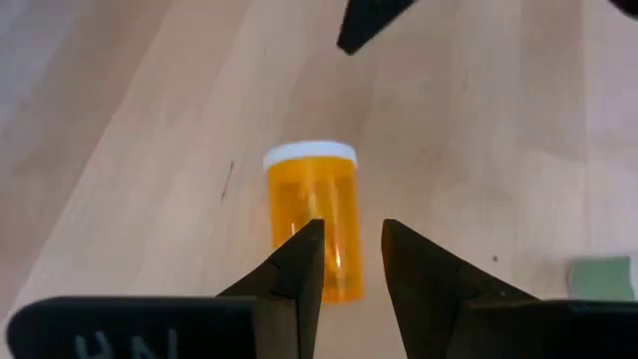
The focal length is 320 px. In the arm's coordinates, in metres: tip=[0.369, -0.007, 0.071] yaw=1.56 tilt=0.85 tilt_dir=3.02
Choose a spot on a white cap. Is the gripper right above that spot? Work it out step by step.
White cap: at (306, 149)
Where the gripper would land: (339, 258)
Gap right in the image ≈ -0.015 m
Gap up in the image ≈ 0.046 m
Image right, in the arm's axes = (cos(yaw), sin(yaw)) = (cos(1.56), sin(1.56)) = (0.011, 1.000)
Image up, in the arm's axes = (-sin(yaw), cos(yaw)) = (-1.000, 0.011)
Move = gap right * image right + gap up * image up = -0.015 * (0.011, 1.000) + 0.046 * (-1.000, 0.011) = (-0.046, -0.014) m
New position = tip + move = (0.369, -0.007) + (-0.046, -0.014) = (0.323, -0.021) m
Length of the move = sqrt((-0.046)^2 + (-0.014)^2) = 0.048 m
Lined up (within 0.02 m)? 0.048 >= 0.02, so no
